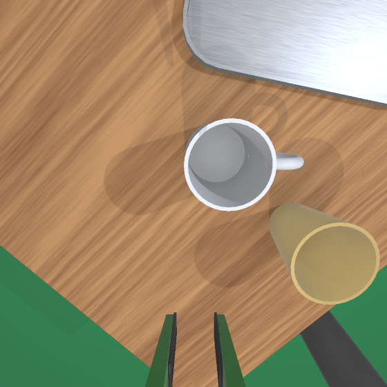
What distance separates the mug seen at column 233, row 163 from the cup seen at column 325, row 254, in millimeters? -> 137 mm
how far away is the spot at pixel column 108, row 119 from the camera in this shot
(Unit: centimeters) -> 30.4 cm
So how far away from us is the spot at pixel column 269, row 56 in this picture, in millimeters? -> 291 mm
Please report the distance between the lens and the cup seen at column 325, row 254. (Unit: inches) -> 11.5 in
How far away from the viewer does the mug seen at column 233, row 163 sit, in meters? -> 0.314 m
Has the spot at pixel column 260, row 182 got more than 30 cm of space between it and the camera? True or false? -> False
